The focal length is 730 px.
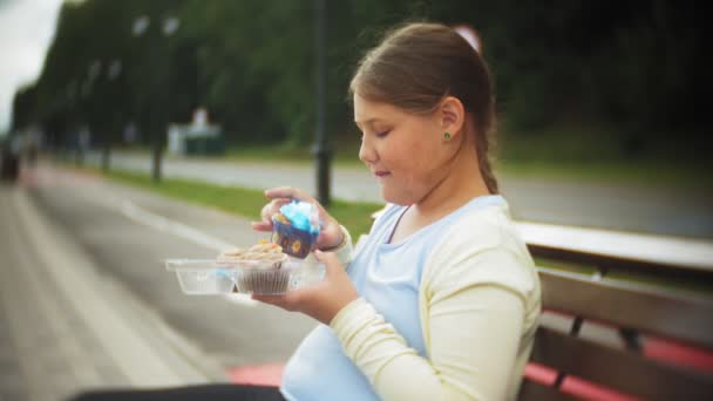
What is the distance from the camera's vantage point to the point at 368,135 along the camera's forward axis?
1221mm

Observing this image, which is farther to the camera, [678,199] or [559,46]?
[559,46]

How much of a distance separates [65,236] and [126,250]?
5.76 feet

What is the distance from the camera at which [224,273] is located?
119 cm

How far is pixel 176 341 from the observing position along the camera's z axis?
455 cm

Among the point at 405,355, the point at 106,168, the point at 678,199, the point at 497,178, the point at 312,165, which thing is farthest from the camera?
the point at 106,168

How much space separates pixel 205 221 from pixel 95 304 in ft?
11.4

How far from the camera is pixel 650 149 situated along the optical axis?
860 inches

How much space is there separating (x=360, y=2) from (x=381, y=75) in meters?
1.38

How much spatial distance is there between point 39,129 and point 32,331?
2714 inches

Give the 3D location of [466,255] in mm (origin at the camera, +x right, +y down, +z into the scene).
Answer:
(164, 81, 1091)

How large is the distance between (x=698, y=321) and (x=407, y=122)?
1.74 feet

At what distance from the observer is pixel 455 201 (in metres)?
1.28

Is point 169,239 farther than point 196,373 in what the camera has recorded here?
Yes

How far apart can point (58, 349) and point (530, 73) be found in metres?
24.8

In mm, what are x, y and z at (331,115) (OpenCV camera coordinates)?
(-79, -267, 2297)

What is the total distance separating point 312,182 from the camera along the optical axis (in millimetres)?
8906

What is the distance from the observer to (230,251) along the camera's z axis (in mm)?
1263

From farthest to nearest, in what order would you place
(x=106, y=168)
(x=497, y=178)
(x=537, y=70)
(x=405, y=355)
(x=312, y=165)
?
(x=106, y=168) > (x=537, y=70) > (x=312, y=165) > (x=497, y=178) > (x=405, y=355)

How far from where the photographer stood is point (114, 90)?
36.4 m

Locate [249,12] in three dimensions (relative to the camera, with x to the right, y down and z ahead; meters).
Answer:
(-0.91, -1.60, 6.22)

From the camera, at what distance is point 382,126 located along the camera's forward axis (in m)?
1.20
